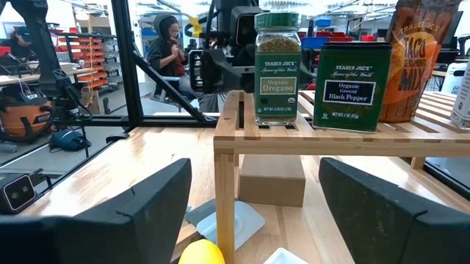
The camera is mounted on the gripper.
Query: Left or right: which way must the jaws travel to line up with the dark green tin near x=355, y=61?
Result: Right.
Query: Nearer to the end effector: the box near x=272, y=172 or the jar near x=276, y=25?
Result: The jar.
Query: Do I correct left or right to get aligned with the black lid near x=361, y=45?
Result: Right.
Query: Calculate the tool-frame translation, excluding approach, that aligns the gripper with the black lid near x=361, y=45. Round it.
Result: Right 10 cm and up 5 cm.
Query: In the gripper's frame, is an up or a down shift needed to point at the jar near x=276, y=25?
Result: Up.
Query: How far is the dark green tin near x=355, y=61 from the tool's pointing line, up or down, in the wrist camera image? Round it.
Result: Up 4 cm.
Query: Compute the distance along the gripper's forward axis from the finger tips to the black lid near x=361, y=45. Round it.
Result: 13 cm.
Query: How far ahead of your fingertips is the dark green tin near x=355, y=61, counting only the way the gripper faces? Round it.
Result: 13 cm.
